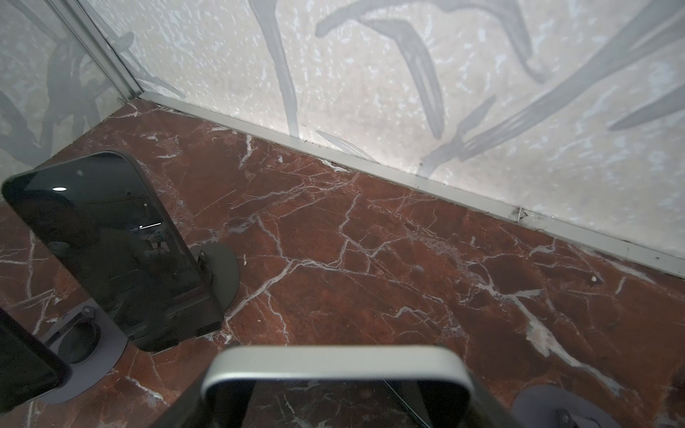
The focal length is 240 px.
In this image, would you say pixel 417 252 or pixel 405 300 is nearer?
pixel 405 300

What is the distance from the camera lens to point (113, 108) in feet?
1.63

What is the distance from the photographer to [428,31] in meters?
0.21

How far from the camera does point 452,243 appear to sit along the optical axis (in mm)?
251

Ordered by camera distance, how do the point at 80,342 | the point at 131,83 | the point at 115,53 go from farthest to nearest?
the point at 131,83 → the point at 115,53 → the point at 80,342

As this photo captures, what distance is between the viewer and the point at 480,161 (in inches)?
10.73

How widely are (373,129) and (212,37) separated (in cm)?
24.6

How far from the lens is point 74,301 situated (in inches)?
9.95

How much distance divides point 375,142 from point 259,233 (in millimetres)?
185

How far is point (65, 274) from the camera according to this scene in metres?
0.27

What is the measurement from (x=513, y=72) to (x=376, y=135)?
0.15 metres

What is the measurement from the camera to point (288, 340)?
0.710 feet

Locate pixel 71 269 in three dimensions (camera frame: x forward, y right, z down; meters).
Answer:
(0.161, -0.176, 0.033)

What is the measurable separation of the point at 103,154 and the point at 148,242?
2.24 inches

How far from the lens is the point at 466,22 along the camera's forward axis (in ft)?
0.64

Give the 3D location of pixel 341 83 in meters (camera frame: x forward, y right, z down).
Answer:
(0.285, 0.009, -0.146)

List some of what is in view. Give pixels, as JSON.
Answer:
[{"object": "silver-edged phone", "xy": [334, 366]}]

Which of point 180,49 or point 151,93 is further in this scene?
point 151,93
